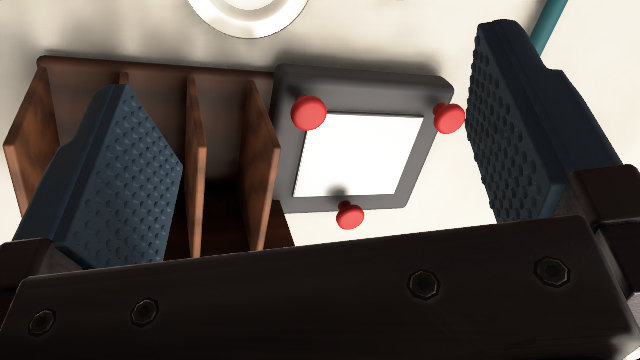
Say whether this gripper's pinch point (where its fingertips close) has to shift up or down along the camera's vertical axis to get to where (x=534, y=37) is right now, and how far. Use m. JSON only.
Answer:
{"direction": "up", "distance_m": 0.120}

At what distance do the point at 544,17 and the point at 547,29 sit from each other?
0.039 ft

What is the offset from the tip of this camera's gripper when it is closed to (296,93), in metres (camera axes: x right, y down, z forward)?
(-0.016, -0.052, 0.239)

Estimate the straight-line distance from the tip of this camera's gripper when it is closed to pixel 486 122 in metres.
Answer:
0.051

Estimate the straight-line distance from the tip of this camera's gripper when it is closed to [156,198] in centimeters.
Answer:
5.3

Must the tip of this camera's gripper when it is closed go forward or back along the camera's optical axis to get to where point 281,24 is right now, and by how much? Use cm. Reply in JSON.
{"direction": "forward", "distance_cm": 22.4}

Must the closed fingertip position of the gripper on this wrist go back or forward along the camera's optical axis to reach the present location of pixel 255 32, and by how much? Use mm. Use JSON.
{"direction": "forward", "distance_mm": 222}

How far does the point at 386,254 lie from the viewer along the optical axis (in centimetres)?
6.6

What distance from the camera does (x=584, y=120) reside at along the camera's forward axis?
8.3 cm

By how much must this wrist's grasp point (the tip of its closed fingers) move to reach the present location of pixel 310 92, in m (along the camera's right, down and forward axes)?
(-0.004, -0.053, 0.243)

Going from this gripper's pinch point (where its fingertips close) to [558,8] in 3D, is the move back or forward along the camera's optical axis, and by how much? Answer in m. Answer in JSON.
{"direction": "forward", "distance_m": 0.281}

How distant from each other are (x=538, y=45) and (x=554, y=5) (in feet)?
0.125

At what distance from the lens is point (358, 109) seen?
15.68 inches

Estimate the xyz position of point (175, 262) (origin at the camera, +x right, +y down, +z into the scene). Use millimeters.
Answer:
(-24, 14, 72)

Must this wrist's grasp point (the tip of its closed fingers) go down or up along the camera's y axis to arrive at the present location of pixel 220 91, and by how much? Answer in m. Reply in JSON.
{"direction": "up", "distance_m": 0.054}

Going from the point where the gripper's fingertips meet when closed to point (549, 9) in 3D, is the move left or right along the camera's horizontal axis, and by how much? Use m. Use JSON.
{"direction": "right", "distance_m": 0.225}

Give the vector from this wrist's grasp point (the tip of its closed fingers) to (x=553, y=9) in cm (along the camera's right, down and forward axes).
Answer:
(22.7, -14.1, 28.2)

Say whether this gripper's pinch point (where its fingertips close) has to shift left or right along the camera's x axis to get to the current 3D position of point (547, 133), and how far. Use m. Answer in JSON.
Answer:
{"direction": "right", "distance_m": 0.048}

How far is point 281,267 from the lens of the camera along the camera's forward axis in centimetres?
6.8
